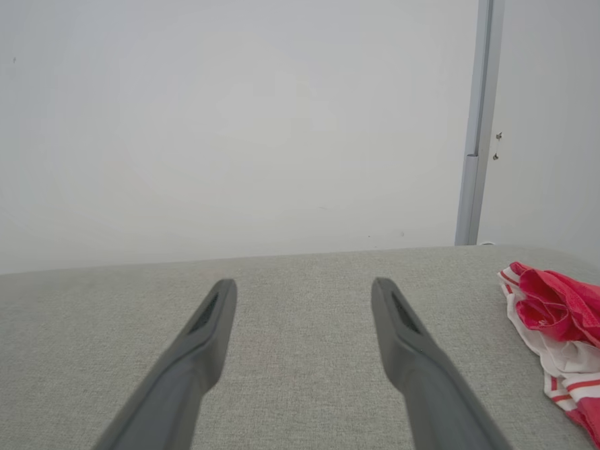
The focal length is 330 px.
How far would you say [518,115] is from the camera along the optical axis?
0.623m

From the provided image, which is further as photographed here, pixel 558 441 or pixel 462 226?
pixel 462 226

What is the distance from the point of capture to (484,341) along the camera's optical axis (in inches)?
11.59

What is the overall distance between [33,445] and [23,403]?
5.2 cm

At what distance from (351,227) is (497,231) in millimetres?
317

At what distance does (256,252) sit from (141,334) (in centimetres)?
36.7

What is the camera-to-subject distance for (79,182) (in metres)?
0.638

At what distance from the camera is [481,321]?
1.044ft

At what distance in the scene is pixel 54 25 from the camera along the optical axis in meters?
0.534

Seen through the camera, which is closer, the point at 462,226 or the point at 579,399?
the point at 579,399

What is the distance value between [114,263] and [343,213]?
495 millimetres

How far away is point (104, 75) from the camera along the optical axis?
0.566m

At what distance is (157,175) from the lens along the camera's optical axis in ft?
2.080

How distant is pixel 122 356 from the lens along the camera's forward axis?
0.311m

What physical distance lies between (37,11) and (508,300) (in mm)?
790

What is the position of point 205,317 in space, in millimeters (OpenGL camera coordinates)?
(-26, -26, -92)

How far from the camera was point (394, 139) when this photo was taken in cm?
61.3

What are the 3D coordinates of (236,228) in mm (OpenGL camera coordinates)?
(-129, -7, -676)

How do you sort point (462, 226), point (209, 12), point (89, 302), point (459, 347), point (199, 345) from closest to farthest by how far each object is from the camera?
point (199, 345) < point (459, 347) < point (89, 302) < point (209, 12) < point (462, 226)

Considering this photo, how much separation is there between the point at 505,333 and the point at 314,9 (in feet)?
1.731

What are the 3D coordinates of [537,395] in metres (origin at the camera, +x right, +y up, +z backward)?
(0.175, -0.125, -0.241)

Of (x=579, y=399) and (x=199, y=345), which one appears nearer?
(x=199, y=345)

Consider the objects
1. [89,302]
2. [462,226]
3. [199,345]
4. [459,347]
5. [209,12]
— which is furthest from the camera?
[462,226]
